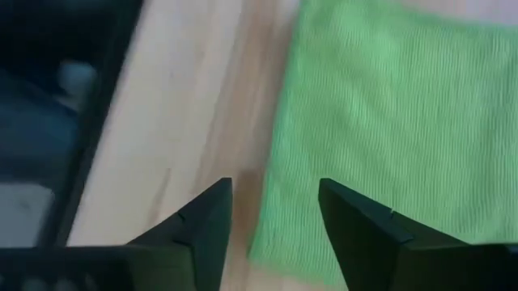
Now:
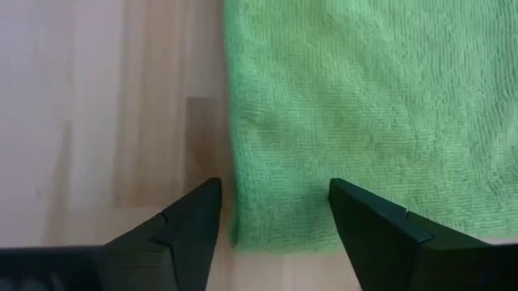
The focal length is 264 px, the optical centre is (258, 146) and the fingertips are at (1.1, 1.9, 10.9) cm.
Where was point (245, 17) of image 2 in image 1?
[289, 115]
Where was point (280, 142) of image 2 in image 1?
[294, 201]
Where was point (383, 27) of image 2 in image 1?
[384, 138]
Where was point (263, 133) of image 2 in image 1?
[284, 189]
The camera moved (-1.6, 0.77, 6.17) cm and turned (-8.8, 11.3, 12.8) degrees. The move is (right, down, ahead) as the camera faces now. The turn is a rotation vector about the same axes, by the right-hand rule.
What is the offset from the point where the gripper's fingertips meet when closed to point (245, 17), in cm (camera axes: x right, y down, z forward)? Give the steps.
Match in image 1: (289, 115)
Lens distortion: small
With the camera's turn undone = (289, 115) rotated by (8.8, -11.3, -12.8) degrees = (225, 73)
Shift in y = 73 − 17 = 56 px
Pixels from centre = 73 − 146 = -73 px
Depth = (focal length × move down − pixels from centre × move ahead) / shift = (264 × 0.77 − (-73) × 6.17) / 56 = (203.28 − (-450.41)) / 56 = 653.69 / 56 = 11.7 cm
Right of the camera = (x − centre x) × depth / focal length = (245 − 258) × 11.7 / 264 = -0.6 cm
Down from the camera = (y − centre y) × depth / focal length = (17 − 146) × 11.7 / 264 = -5.7 cm
Offset = (right, down, depth) − fingertips = (-0.6, -5.7, 11.7) − (1.1, 1.9, 10.9) = (-1.7, -7.6, 0.8) cm
Between the fingers? no
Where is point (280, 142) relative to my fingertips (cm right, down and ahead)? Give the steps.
Match in image 1: (294, 201)
Lens distortion: small
With the camera's turn undone = (294, 201) rotated by (8.8, -11.3, -12.8) degrees = (248, 156)
Shift in x = 248 − 280 = -32 px
Pixels from centre = 248 − 258 = -10 px
Depth = (focal length × move right − pixels from centre × move ahead) / shift = (264 × (-1.6) − (-10) × 6.17) / (-32) = (-422.4 − (-61.7)) / (-32) = -360.7 / (-32) = 11.3 cm
Right of the camera = (x − centre x) × depth / focal length = (280 − 258) × 11.3 / 264 = 0.9 cm
Down from the camera = (y − centre y) × depth / focal length = (142 − 146) × 11.3 / 264 = -0.2 cm
Offset = (right, down, depth) − fingertips = (0.9, -0.2, 11.3) − (1.1, 1.9, 10.9) = (-0.2, -2.1, 0.4) cm
Between the fingers? maybe
